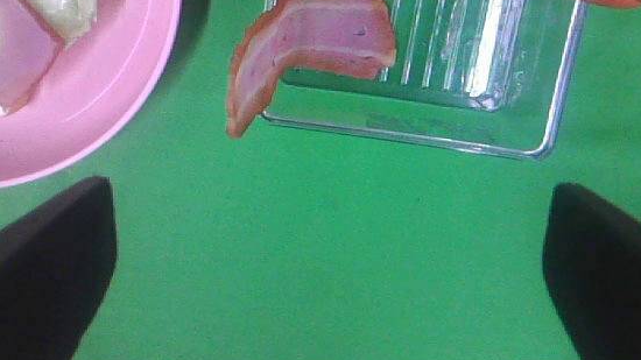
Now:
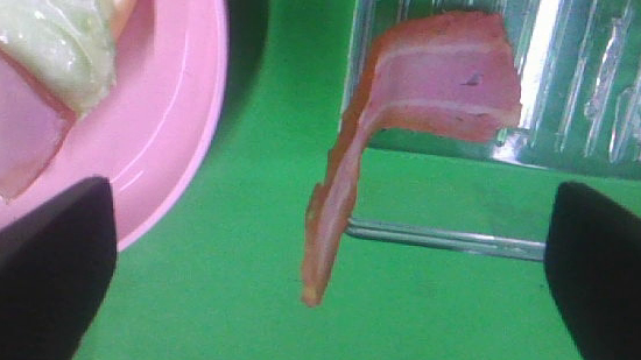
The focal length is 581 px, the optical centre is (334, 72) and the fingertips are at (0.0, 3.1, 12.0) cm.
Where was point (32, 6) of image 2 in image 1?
out of view
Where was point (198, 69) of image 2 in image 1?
[158, 19]
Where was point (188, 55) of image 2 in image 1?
[150, 8]
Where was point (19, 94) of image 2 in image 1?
[23, 24]
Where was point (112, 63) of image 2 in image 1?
[95, 4]
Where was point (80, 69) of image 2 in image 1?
[71, 8]
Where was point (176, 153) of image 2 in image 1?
[135, 84]
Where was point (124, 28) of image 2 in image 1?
out of view
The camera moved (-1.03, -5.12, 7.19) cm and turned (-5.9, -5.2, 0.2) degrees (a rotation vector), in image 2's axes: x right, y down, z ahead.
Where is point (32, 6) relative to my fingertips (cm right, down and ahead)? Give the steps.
In image 1: out of view, so can't triangulate
Estimated depth ≈ 17.0 cm
Right of the camera = (x - centre x) × depth / focal length = (32 - 334) × 17.0 / 581 = -8.8 cm
Down from the camera = (y - centre y) × depth / focal length = (6 - 72) × 17.0 / 581 = -1.9 cm
Offset = (right, down, depth) - fingertips = (-8.8, -1.9, 17.0) - (0.0, 3.1, 12.0) = (-8.8, -5.0, 5.0) cm
Between the fingers? no
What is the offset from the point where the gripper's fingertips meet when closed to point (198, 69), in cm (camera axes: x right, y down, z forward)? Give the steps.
In image 1: (158, 19)
Lens distortion: small
Corrected for the turn = (158, 19) rotated by (5.9, 5.2, -0.2) degrees = (212, -40)
Parallax in y = -40 - 69 = -109 px
Pixels from centre = -40 - 72 = -112 px
Depth = (focal length × move down - pixels from centre × move ahead) / parallax = (581 × (-5.12) - (-112) × 7.19) / (-109) = (-2974.72 - (-805.28)) / (-109) = -2169.44 / (-109) = 19.9 cm
Right of the camera = (x - centre x) × depth / focal length = (198 - 334) × 19.9 / 581 = -4.7 cm
Down from the camera = (y - centre y) × depth / focal length = (69 - 72) × 19.9 / 581 = -0.1 cm
Offset = (right, down, depth) - fingertips = (-4.7, -0.1, 19.9) - (0.0, 3.1, 12.0) = (-4.7, -3.2, 7.9) cm
Between the fingers? no
